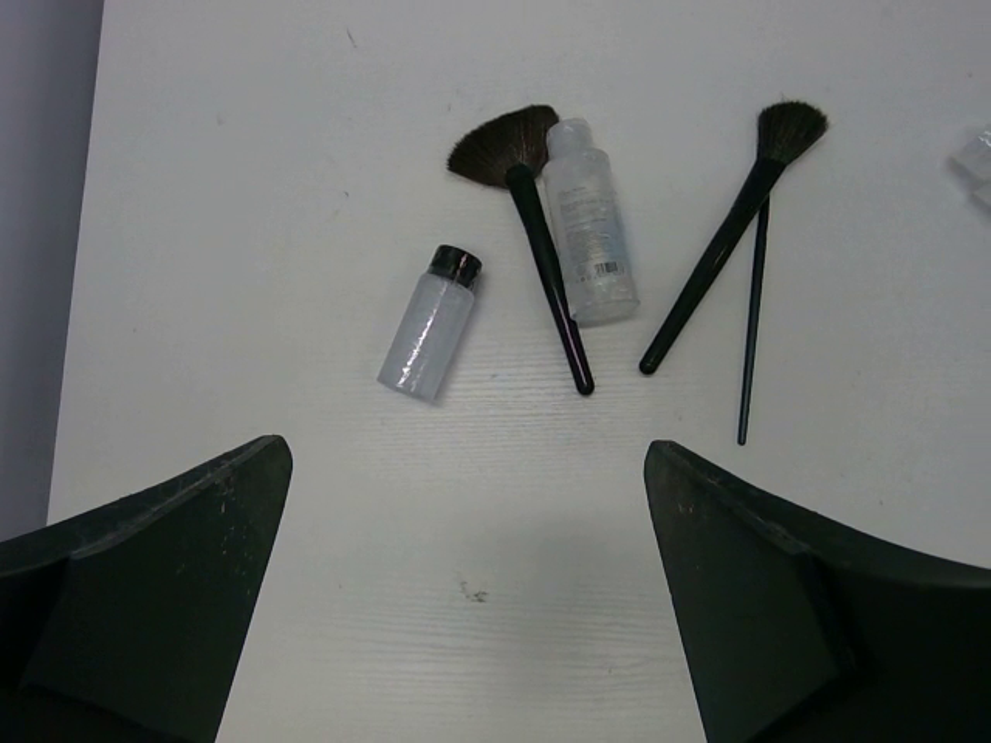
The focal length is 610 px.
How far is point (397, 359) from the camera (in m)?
0.346
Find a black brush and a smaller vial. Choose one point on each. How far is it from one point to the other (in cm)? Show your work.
Black brush: at (504, 155), depth: about 38.2 cm
Smaller vial: at (438, 310), depth: about 34.8 cm
Difference across the image: about 10.9 cm
Depth difference = 38.2 - 34.8 = 3.4 cm
Straight-line distance = sqrt(difference across the image^2 + depth difference^2) = sqrt(10.9^2 + 3.4^2) = 11.4 cm
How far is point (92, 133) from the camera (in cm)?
42.7
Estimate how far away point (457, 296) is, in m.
0.351
